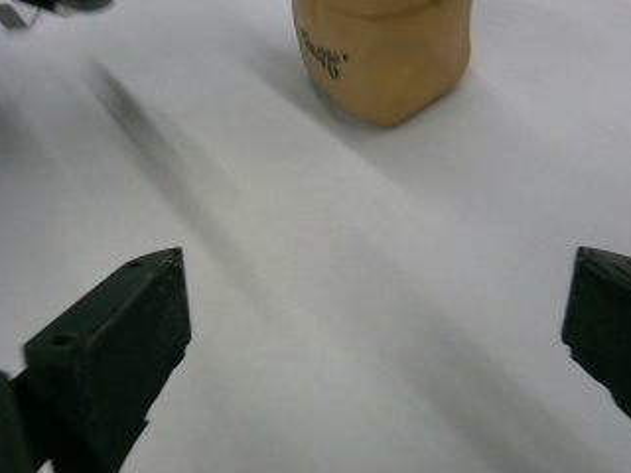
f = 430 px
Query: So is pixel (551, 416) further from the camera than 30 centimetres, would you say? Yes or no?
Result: No.
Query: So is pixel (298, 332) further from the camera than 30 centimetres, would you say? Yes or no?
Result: No.
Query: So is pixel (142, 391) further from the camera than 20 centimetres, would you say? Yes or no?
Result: No.
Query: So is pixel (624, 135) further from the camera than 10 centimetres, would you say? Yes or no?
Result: Yes.
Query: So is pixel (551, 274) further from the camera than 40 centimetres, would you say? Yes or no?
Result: No.
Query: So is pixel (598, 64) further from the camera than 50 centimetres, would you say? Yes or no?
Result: No.
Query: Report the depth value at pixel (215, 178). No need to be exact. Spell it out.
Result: Twenty-one centimetres.
